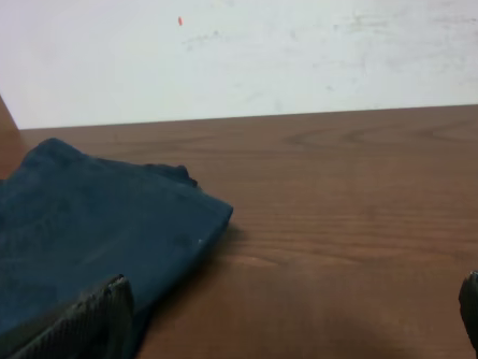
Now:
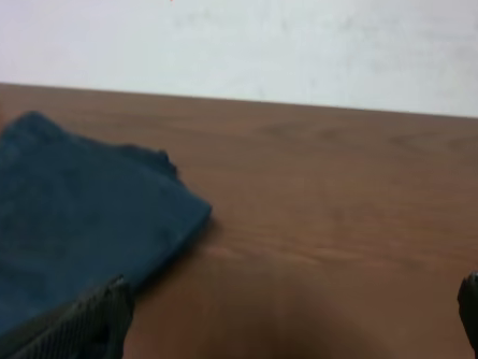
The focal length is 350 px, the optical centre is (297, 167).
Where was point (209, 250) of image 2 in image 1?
[237, 261]
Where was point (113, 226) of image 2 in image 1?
[130, 236]
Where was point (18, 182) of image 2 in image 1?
[38, 205]
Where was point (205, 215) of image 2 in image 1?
[226, 217]
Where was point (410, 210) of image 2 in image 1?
[450, 199]
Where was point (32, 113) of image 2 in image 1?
[52, 140]
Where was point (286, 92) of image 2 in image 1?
[302, 102]
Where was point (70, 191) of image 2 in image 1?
[87, 208]
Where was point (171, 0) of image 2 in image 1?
[181, 25]
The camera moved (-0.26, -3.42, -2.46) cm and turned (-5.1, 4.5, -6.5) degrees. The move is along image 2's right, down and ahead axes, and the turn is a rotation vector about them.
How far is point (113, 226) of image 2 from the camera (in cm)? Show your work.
Match in image 1: (130, 236)
Lens distortion: small
Corrected for the turn = (130, 236) rotated by (5.1, -4.5, 6.5) degrees = (92, 185)
Disparity in y = 185 − 226 = -41 px
Pixels from centre = 185 − 167 = 18 px
Depth = (focal length × move down − pixels from centre × move ahead) ÷ disparity = (350 × (-3.42) − 18 × (-2.46)) ÷ (-41) = (-1197 − (-44.28)) ÷ (-41) = -1152.72 ÷ (-41) = 28.1 cm
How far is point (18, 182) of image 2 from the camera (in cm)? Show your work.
Match in image 1: (38, 205)
Lens distortion: small
Corrected for the turn = (38, 205) rotated by (5.1, -4.5, 6.5) degrees = (-8, 142)
Disparity in y = 142 − 182 = -40 px
Pixels from centre = 142 − 167 = -25 px
Depth = (focal length × move down − pixels from centre × move ahead) ÷ disparity = (350 × (-3.42) − (-25) × (-2.46)) ÷ (-40) = (-1197 − 61.5) ÷ (-40) = -1258.5 ÷ (-40) = 31.5 cm
